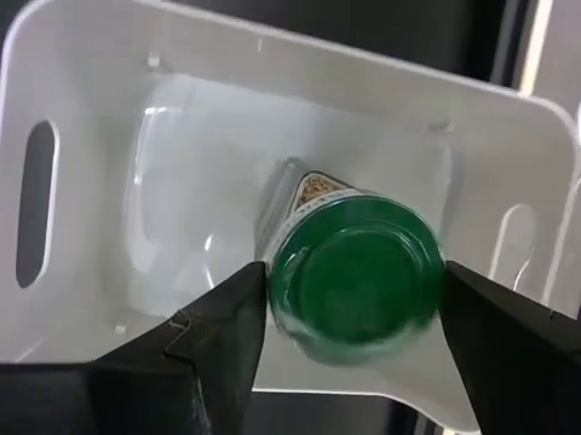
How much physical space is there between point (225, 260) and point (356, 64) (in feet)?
0.40

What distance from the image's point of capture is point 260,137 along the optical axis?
20.4 centimetres

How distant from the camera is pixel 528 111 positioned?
0.14m

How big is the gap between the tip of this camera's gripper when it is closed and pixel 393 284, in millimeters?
12

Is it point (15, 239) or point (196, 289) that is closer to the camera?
point (15, 239)

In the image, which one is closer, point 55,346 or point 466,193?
point 55,346

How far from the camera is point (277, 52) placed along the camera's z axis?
134 millimetres

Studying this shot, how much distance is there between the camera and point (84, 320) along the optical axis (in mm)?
174

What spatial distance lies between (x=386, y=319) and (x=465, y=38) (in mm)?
184

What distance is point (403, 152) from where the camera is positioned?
21.3 cm

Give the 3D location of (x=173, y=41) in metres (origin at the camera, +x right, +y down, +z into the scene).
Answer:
(-0.041, -0.062, 0.141)

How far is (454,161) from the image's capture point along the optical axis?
21.2cm

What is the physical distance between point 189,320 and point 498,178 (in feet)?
0.53

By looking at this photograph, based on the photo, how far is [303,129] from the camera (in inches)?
8.09

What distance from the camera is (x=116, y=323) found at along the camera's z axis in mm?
195

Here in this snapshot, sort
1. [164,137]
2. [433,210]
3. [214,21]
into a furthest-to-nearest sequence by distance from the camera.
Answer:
[433,210], [164,137], [214,21]

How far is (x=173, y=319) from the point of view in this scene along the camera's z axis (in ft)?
0.24

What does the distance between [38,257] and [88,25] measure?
12.7 centimetres

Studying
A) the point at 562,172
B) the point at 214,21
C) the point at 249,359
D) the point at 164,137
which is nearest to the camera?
the point at 249,359

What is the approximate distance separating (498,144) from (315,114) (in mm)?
90

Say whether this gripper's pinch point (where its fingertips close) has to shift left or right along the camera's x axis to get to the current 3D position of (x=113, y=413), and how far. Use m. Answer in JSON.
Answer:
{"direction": "left", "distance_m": 0.037}

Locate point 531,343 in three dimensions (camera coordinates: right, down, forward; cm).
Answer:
(4.1, 2.2, 6.4)

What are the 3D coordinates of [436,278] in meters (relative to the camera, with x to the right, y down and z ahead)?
(0.038, 0.016, 0.100)

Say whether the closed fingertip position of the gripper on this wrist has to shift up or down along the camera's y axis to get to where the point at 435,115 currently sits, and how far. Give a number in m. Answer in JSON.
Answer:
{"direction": "up", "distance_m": 0.064}

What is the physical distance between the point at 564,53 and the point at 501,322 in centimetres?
133.9

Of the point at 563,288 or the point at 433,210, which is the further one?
the point at 563,288

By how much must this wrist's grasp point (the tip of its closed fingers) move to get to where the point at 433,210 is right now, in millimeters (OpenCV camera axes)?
(62, -21, 110)
